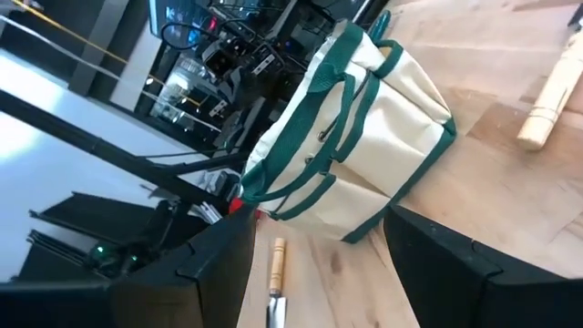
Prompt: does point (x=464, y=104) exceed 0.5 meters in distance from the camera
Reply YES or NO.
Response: NO.

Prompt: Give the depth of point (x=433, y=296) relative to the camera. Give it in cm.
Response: 7.7 centimeters.

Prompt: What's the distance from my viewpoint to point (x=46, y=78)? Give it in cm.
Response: 321.8 centimeters.

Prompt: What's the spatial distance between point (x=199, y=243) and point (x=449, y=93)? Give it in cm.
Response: 33.7 centimeters.

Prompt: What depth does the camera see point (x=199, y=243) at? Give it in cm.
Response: 7.3 centimeters.

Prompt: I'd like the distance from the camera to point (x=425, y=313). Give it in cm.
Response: 8.0 centimeters.

